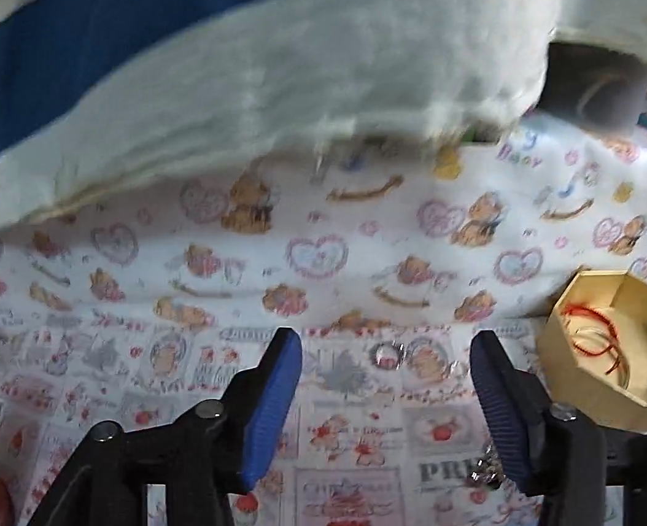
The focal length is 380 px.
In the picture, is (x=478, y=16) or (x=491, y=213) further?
(x=491, y=213)

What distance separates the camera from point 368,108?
95mm

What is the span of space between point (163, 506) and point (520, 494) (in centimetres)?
18.7

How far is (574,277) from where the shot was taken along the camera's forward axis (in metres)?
0.24

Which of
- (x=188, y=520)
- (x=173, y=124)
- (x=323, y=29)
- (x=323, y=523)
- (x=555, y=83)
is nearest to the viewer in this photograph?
(x=188, y=520)

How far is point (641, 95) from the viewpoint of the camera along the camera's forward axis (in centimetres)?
16.5

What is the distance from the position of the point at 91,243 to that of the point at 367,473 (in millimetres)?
219

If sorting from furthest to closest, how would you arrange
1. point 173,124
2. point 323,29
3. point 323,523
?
point 323,523 > point 173,124 > point 323,29

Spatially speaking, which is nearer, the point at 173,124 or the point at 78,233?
the point at 173,124

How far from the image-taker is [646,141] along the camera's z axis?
0.596 feet

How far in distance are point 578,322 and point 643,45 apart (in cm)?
20.8

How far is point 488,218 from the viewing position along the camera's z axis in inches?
8.17

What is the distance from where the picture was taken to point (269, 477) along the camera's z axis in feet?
0.57

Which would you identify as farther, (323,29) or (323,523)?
(323,523)

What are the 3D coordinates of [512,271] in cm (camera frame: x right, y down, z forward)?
(12.7, 0.7, 23.2)

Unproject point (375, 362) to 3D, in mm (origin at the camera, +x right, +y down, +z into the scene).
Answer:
(33, 65, 237)

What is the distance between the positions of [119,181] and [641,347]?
0.35 metres

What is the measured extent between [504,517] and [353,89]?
203 mm

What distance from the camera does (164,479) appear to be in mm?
71

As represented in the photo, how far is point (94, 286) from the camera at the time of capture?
0.24m

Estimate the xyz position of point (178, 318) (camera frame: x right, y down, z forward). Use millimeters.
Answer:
(-108, 41, 261)

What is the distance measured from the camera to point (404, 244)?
21.9 cm

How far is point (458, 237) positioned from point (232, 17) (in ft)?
0.58
